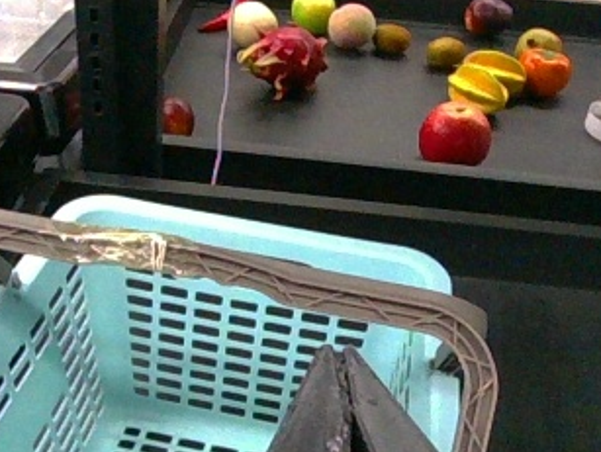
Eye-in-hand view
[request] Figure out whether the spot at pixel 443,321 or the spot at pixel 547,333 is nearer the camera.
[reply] The spot at pixel 443,321, I think.
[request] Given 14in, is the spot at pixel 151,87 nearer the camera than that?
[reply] No.
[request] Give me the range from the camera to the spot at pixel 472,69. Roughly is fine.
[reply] That's 49in.
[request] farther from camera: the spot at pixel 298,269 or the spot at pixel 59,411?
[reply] The spot at pixel 59,411.
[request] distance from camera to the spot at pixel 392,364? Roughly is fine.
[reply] 23in or so.
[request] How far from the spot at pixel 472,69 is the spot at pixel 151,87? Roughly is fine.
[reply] My estimate is 23in.
